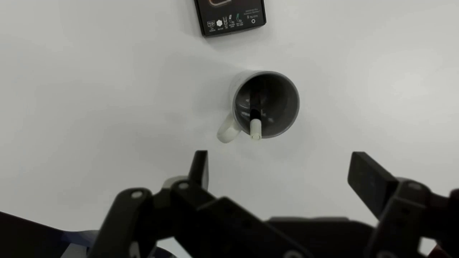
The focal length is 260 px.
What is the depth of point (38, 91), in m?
0.410
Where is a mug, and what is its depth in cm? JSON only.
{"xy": [279, 96], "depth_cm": 35.7}
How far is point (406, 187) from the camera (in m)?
0.115
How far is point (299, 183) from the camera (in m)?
0.505
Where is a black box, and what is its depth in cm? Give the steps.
Position in the image: (228, 16)
Endpoints: (198, 18), (265, 18)
Apparent size = 265 - 198 = 67 px
Actual size ~ 9.7 cm
Depth = focal length * actual size / apparent size = 260 * 9.7 / 67 = 37.6 cm
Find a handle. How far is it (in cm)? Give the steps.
Position in the image: (228, 132)
Endpoints: (221, 142), (235, 121)
Apparent size = sqrt((235 - 221)**2 + (142 - 121)**2) = 25 px
Actual size ~ 3.5 cm
Depth = focal length * actual size / apparent size = 260 * 3.5 / 25 = 36.4 cm
